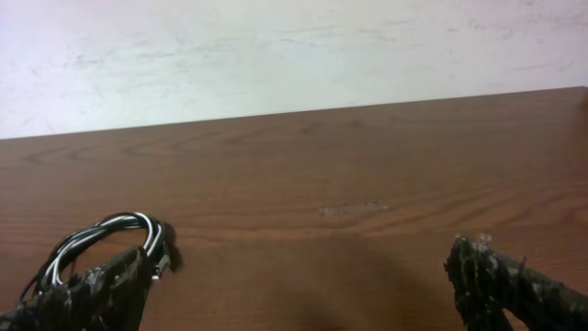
- Would the gripper have to move left or right to meet the faint scuff seen at 354,211?
- It's right for the faint scuff seen at 354,211.
- How much does the wrist need to advance for the fingertips to be even with the faint scuff seen at 354,211?
- About 0.229 meters, forward only.
